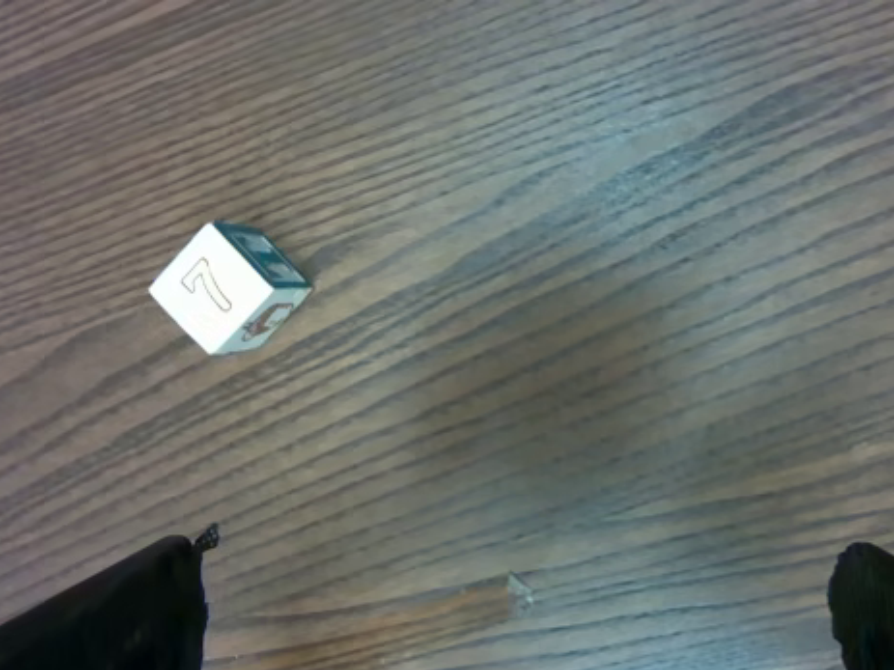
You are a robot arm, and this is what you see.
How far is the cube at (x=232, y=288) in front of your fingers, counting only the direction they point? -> Approx. 4.2in.
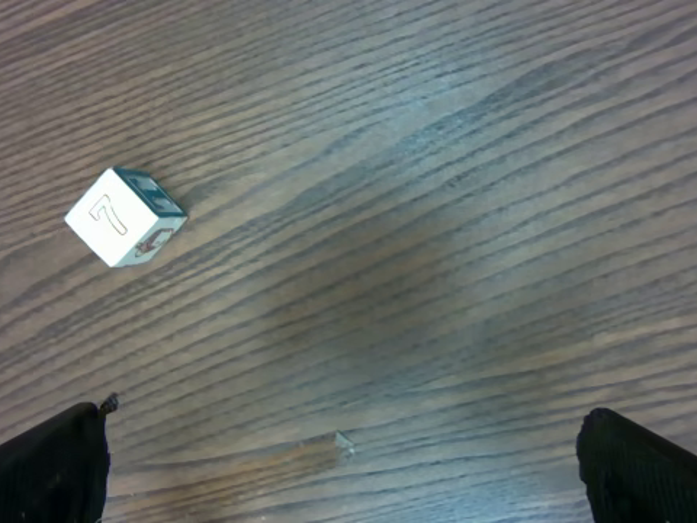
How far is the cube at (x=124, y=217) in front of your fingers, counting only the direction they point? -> Approx. 4.2in.
